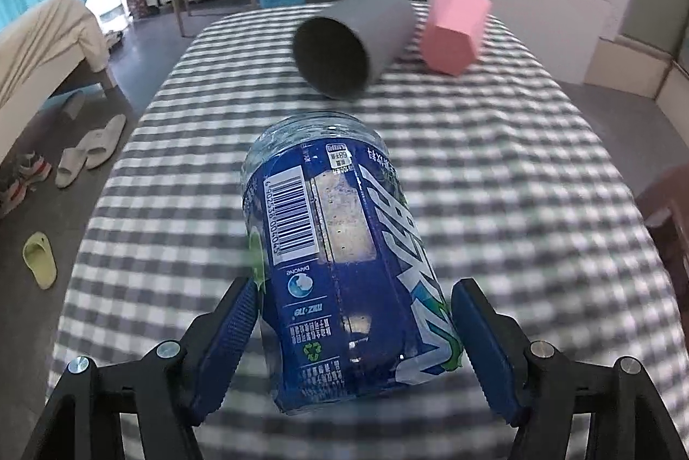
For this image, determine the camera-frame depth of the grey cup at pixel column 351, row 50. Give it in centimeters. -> Around 27.1 centimeters.
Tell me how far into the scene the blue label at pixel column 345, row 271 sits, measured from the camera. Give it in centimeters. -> Roughly 9.4 centimeters.
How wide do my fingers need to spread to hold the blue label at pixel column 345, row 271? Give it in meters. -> The blue label at pixel column 345, row 271: about 0.057 meters.
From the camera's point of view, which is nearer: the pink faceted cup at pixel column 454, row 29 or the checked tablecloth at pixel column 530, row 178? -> I'd say the checked tablecloth.
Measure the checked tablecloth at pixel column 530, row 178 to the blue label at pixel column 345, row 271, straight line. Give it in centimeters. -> About 15.5 centimeters, straight-line.
